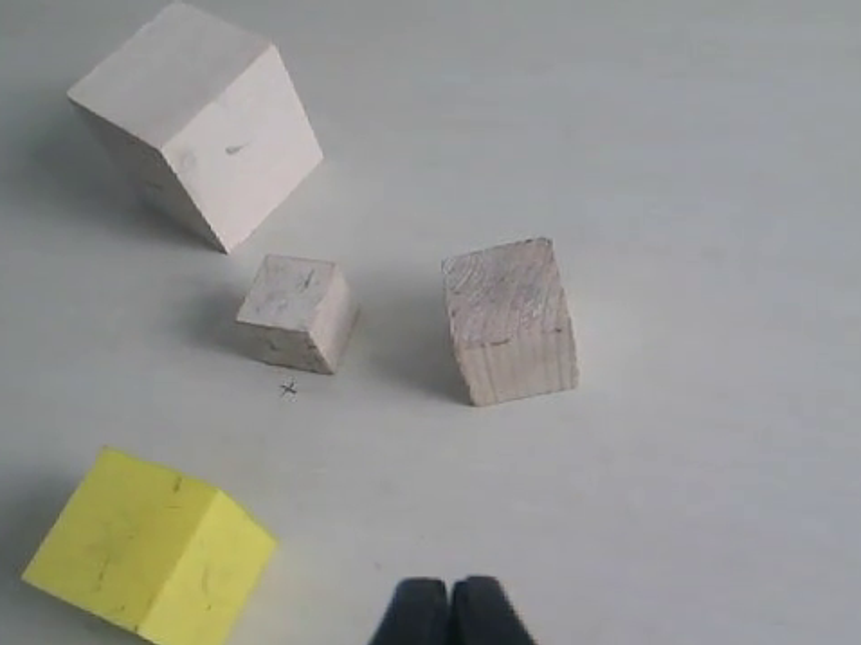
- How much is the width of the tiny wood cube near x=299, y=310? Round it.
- 5 cm.
